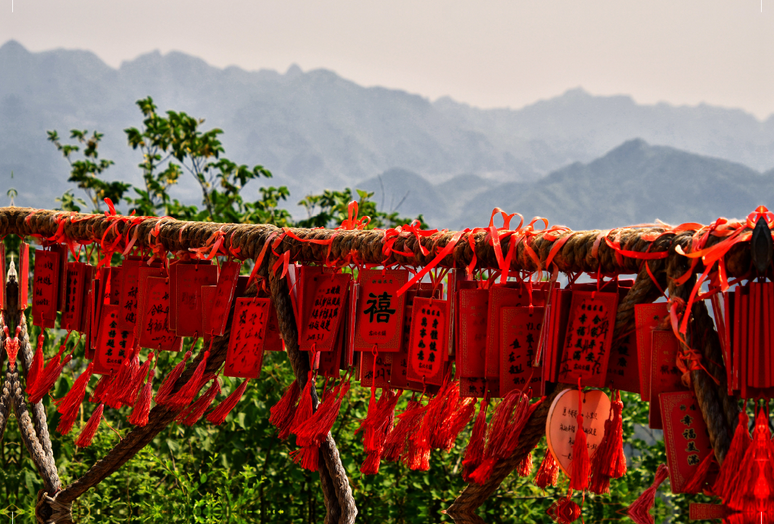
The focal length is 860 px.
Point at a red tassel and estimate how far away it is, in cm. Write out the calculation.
Location: (580, 451)
Edges: (579, 489), (580, 379)
Size in the image = √((580 - 579)² + (489 - 379)²) = 110 px
Actual size ≈ 12.0 cm
Depth = focal length × actual size / size in the image = 860 × 12.0 / 110 = 93.8 cm
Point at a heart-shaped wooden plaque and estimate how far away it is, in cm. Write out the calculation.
Location: (569, 423)
Edges: (554, 458), (597, 389)
Size in the image = √((597 - 554)² + (458 - 389)²) = 81 px
Actual size ≈ 9.1 cm
Depth = focal length × actual size / size in the image = 860 × 9.1 / 81 = 96.6 cm
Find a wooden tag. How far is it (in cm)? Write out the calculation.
Location: (684, 437)
Edges: (681, 391), (684, 492)
Size in the image = √((684 - 681)² + (492 - 391)²) = 101 px
Actual size ≈ 10.3 cm
Depth = focal length × actual size / size in the image = 860 × 10.3 / 101 = 87.7 cm
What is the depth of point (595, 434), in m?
0.968
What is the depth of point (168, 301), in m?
1.425
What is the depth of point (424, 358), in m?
1.126
